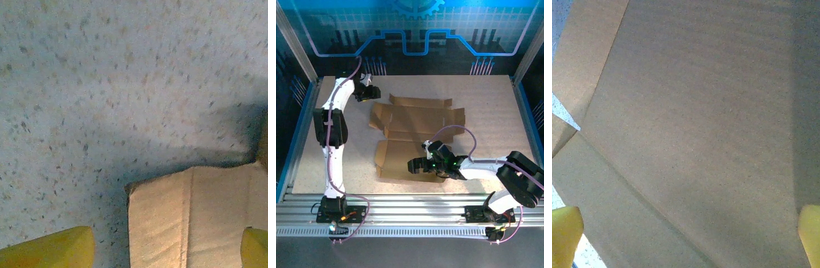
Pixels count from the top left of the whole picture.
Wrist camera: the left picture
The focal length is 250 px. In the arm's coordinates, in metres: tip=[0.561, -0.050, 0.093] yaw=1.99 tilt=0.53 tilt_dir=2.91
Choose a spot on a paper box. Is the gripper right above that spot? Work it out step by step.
Paper box: pixel (214, 220)
Where the gripper would land: (129, 195)
Error right in the picture ≈ 0.064 m
Error up in the picture ≈ -0.023 m
Picture right, in the arm's axes = (cos(yaw), sin(yaw)) = (cos(1.99), sin(1.99)) = (-0.407, 0.913)
Picture up, in the arm's axes = (-sin(yaw), cos(yaw)) = (-0.913, -0.407)
Move = error right * picture right + error up * picture up = 0.064 * (-0.407, 0.913) + (-0.023) * (-0.913, -0.407) = (-0.005, 0.068) m
New position = tip + move = (0.561, -0.050) + (-0.005, 0.068) = (0.556, 0.018) m
Length of the move = sqrt((-0.005)^2 + 0.068^2) = 0.068 m
Lined up (within 0.02 m)? 0.068 >= 0.02, so no
